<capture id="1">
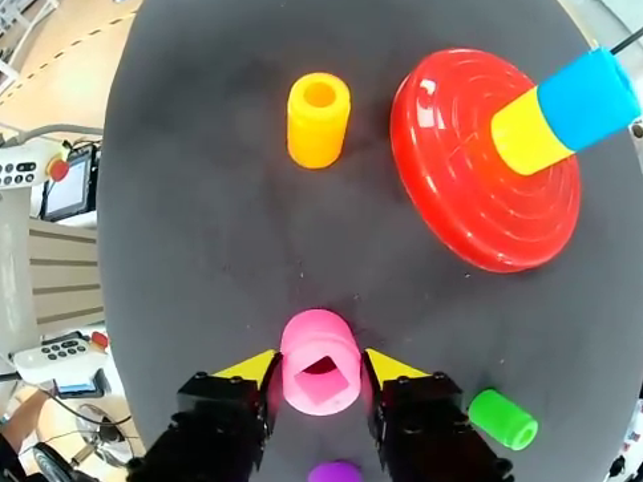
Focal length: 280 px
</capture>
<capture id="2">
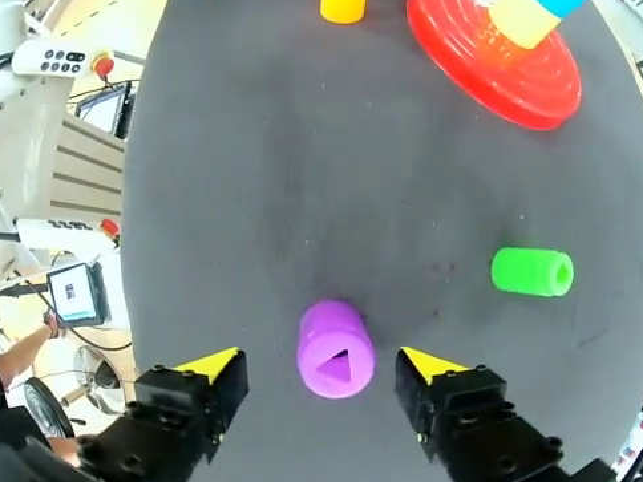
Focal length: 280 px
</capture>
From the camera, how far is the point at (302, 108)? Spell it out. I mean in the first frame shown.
one hundred ten millimetres
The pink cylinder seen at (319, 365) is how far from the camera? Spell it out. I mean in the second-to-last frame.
one hundred six millimetres
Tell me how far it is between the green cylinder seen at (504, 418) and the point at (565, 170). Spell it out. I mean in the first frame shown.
one hundred eighty-eight millimetres
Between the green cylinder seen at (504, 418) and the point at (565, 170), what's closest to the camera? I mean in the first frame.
the green cylinder seen at (504, 418)
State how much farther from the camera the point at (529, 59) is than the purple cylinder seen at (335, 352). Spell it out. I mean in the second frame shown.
thirty-four millimetres
